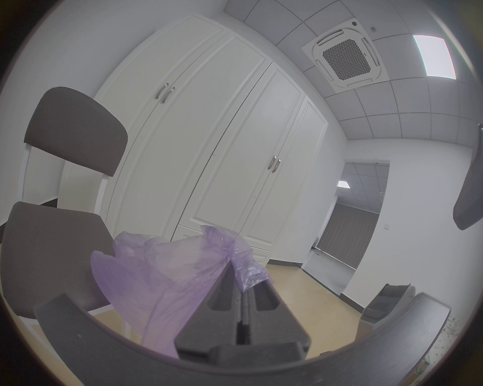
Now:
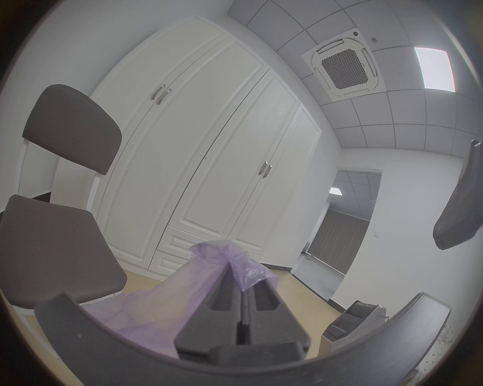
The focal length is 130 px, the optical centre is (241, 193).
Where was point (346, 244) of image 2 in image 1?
[356, 238]
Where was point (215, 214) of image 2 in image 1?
[225, 211]
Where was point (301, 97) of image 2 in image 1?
[304, 89]
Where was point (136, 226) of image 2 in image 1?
[147, 226]
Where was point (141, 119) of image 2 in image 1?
[146, 119]
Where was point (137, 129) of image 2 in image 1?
[142, 129]
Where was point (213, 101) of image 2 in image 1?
[218, 97]
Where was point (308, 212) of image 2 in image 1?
[317, 207]
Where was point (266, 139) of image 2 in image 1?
[274, 133]
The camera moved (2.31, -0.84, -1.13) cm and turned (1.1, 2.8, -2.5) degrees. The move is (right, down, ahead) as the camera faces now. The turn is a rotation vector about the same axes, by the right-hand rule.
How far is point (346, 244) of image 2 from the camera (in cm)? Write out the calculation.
In image 1: (356, 238)
Lens distortion: too large to triangulate
Estimated depth ≈ 494.4 cm
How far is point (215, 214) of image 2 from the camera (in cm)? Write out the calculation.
In image 1: (225, 211)
Lens distortion: small
Without the rotation = (225, 211) rotated by (-1.1, -2.8, 2.5) degrees = (218, 213)
Shift in x = 218 - 215 = 3 px, too small to triangulate
Estimated depth ≈ 80.8 cm
